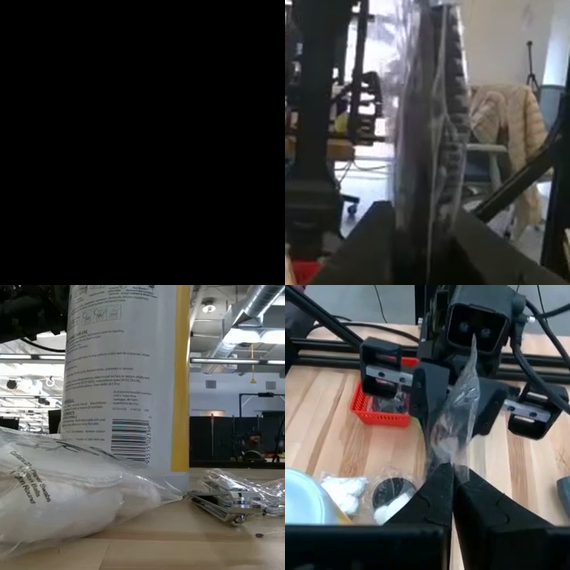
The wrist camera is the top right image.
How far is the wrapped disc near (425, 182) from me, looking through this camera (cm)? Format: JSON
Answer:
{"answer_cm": 8}
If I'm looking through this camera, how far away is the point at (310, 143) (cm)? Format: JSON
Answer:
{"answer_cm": 57}
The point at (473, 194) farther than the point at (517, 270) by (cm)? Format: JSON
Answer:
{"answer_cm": 301}
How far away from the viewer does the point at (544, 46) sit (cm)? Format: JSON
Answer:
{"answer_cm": 457}
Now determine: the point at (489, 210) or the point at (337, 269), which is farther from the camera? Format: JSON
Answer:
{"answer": "point at (489, 210)"}
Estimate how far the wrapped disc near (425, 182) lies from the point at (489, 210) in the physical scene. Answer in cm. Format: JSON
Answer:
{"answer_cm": 59}
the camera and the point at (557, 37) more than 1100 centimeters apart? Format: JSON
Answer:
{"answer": false}
